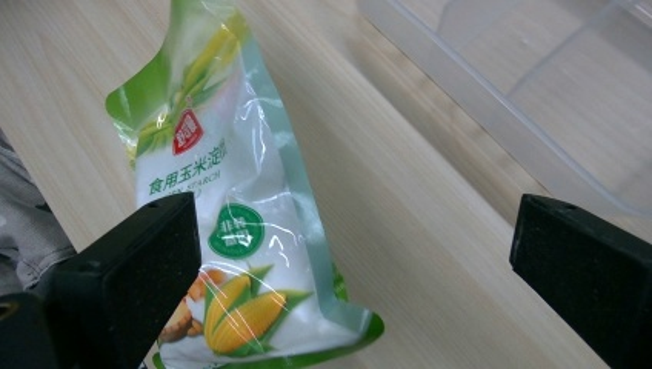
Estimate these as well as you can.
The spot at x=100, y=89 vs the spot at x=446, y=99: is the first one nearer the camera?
No
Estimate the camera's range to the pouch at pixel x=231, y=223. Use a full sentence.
The z-distance from the camera to the pouch at pixel x=231, y=223 is 152 millimeters.
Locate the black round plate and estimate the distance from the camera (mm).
I'd need a view that shows the black round plate, and this one doesn't.
